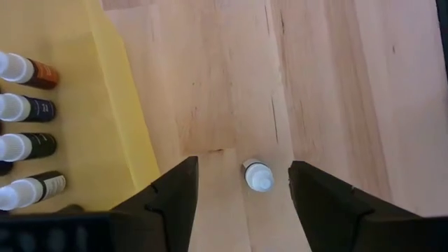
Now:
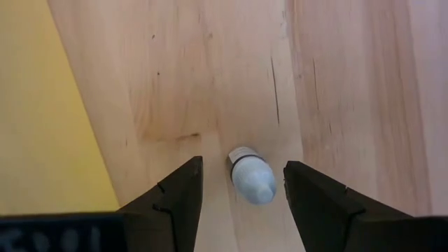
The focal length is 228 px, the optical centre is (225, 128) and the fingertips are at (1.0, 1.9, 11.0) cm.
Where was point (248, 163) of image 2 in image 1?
[257, 168]
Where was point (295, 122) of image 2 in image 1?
[288, 141]
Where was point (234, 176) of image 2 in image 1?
[246, 179]
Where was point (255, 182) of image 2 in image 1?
[262, 183]
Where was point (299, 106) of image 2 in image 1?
[292, 129]
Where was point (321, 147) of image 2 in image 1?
[308, 159]
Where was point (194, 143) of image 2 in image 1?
[219, 155]
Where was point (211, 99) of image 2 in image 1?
[230, 126]
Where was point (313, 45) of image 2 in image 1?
[300, 89]
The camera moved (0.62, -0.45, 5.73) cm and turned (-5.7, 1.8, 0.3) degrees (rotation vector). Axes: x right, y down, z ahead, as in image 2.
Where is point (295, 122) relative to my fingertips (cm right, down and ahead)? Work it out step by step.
Same point in image 1: (288, 141)
Lens distortion: small, but the parallax is too slight for a reliable depth
Estimated depth ≈ 12.9 cm
Right of the camera = (x − centre x) × depth ÷ focal length = (295 − 225) × 12.9 ÷ 228 = 4.0 cm
Down from the camera = (y − centre y) × depth ÷ focal length = (122 − 128) × 12.9 ÷ 228 = -0.3 cm
Offset = (right, down, depth) − fingertips = (4.0, -0.3, 12.9) − (1.0, 1.9, 11.0) = (3.0, -2.2, 1.9) cm
Between the fingers? no
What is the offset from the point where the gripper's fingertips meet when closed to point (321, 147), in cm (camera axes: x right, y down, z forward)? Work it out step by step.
Same point in image 1: (308, 159)
Lens distortion: small
With the camera's turn undone = (308, 159) rotated by (5.7, -1.8, -0.3) degrees = (299, 136)
Shift in x = 299 − 321 = -22 px
Pixels from centre = 299 − 225 = 74 px
Depth = (focal length × move right − pixels from centre × move ahead) ÷ shift = (228 × 0.62 − 74 × 5.73) ÷ (-22) = (141.36 − 424.02) ÷ (-22) = -282.66 ÷ (-22) = 12.8 cm
Right of the camera = (x − centre x) × depth ÷ focal length = (321 − 225) × 12.8 ÷ 228 = 5.4 cm
Down from the camera = (y − centre y) × depth ÷ focal length = (147 − 128) × 12.8 ÷ 228 = 1.1 cm
Offset = (right, down, depth) − fingertips = (5.4, 1.1, 12.8) − (1.0, 1.9, 11.0) = (4.4, -0.8, 1.8) cm
Between the fingers? no
